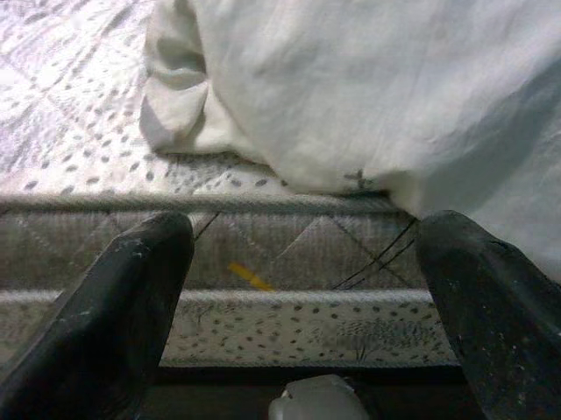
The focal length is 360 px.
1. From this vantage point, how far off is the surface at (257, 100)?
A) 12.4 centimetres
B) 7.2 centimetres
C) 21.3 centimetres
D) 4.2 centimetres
C
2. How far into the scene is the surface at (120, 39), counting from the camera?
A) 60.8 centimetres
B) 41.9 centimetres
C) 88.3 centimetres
B
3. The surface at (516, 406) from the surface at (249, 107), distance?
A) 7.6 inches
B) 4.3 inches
A
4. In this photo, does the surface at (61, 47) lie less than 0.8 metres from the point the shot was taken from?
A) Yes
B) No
A
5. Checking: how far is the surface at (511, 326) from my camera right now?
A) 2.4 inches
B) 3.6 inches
A
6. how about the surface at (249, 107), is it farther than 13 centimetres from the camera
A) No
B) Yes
B
